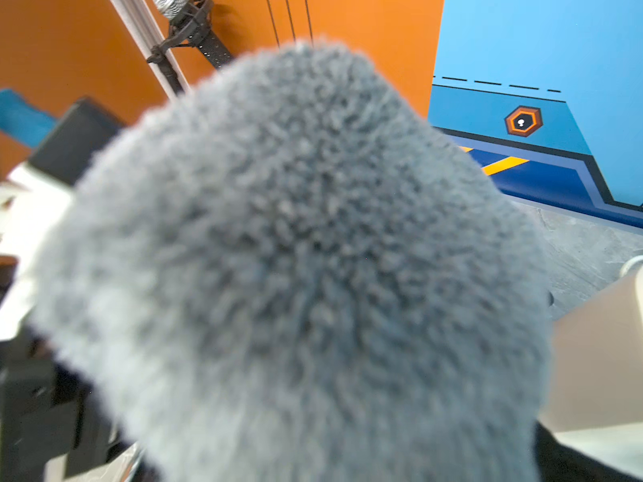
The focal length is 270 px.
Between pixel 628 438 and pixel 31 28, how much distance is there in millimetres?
878

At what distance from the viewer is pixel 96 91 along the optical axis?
0.584 metres

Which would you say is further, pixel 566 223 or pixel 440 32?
pixel 566 223

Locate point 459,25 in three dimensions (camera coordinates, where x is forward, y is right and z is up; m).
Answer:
(0.329, 0.178, 0.258)

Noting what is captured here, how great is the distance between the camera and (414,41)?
369 mm

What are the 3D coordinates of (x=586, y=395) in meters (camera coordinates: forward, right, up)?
(0.183, 0.189, -0.103)

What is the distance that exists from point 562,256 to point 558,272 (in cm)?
2.7

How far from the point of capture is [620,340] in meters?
0.161

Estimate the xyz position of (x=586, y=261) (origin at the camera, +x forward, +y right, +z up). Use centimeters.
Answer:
(35.6, 37.2, -2.6)

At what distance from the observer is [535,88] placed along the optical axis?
1.109ft

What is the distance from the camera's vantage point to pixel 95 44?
562 millimetres

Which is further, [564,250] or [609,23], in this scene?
[564,250]

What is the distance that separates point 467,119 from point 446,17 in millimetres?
137

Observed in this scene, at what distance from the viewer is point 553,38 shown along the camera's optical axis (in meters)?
0.296

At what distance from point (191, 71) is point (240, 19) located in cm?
22.8

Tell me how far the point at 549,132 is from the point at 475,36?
168mm

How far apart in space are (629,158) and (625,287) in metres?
0.307

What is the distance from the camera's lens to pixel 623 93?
29.9 cm

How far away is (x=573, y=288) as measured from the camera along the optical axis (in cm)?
34.0

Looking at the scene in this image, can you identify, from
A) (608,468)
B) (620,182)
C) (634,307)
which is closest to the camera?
(608,468)

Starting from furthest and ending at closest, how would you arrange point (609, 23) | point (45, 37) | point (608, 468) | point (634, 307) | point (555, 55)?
point (45, 37), point (555, 55), point (609, 23), point (634, 307), point (608, 468)

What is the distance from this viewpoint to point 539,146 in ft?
1.263

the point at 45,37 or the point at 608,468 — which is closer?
the point at 608,468
